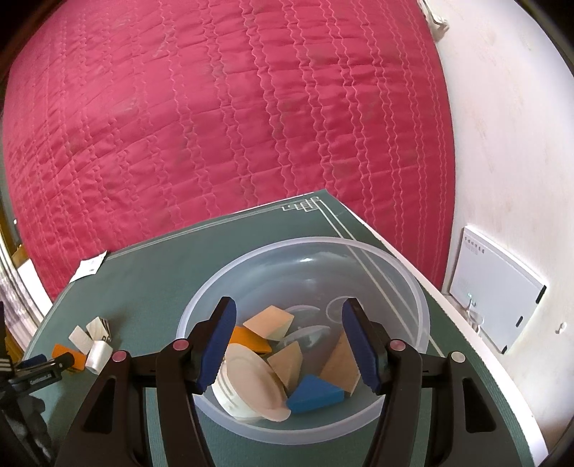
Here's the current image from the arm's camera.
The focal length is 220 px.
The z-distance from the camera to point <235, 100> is 41.0 centimetres.
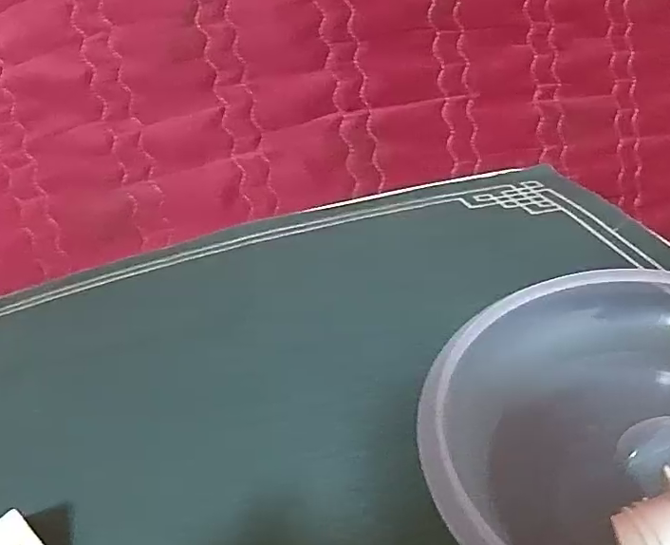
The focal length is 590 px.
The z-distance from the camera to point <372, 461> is 24.6 centimetres.
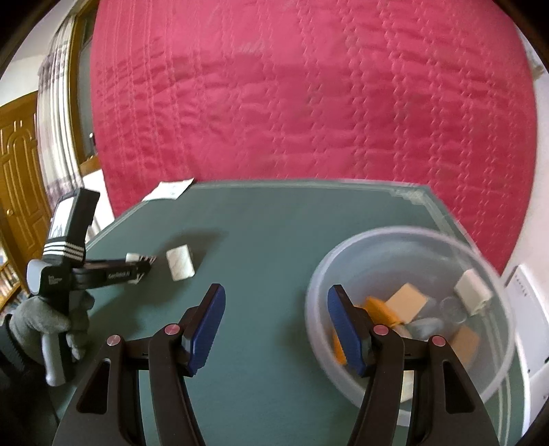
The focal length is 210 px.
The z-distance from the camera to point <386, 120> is 38.3 centimetres.
